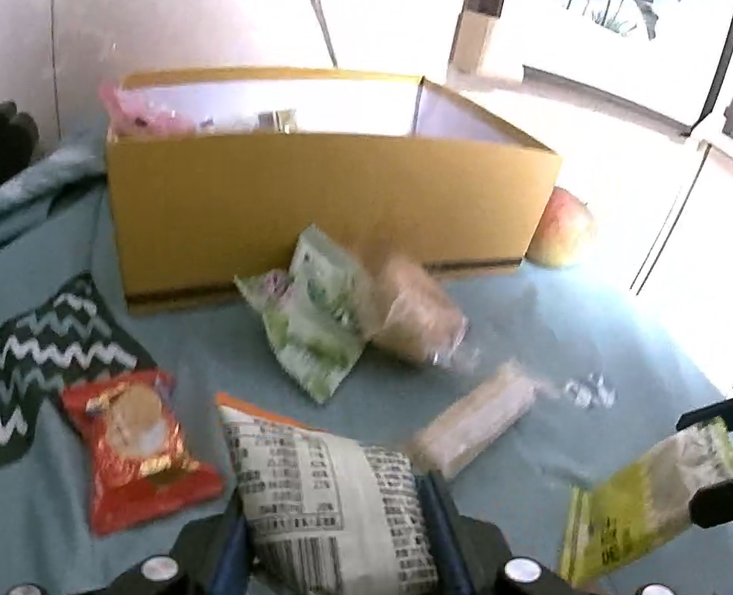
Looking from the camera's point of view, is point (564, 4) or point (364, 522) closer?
point (364, 522)

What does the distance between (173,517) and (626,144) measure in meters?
0.949

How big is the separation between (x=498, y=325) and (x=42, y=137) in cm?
49.1

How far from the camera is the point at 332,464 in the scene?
0.100 metres

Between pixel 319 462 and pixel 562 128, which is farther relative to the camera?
pixel 562 128

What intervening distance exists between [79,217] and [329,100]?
27.3 centimetres

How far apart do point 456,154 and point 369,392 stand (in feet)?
0.541

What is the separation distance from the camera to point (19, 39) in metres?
0.321

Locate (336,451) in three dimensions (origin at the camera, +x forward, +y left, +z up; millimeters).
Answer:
(104, 7, -36)

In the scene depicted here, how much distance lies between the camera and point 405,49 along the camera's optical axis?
52.5cm

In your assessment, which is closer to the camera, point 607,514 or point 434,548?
point 434,548

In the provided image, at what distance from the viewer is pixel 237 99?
16.68 inches

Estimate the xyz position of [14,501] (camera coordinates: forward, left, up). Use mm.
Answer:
(164, 172, -94)

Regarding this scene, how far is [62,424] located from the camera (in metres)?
0.198

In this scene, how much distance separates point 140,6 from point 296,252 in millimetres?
338

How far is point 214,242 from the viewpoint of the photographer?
0.894 ft

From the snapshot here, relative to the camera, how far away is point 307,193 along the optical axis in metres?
0.277

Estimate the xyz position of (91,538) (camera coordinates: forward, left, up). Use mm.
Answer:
(160, 122, -103)

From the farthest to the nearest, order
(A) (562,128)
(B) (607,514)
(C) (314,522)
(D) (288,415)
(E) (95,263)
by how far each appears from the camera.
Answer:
1. (A) (562,128)
2. (E) (95,263)
3. (D) (288,415)
4. (B) (607,514)
5. (C) (314,522)

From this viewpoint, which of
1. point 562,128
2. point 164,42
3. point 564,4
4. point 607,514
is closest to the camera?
point 607,514

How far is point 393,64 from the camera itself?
0.533 m

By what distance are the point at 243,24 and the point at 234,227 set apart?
1.003ft

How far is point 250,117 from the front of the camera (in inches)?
17.36
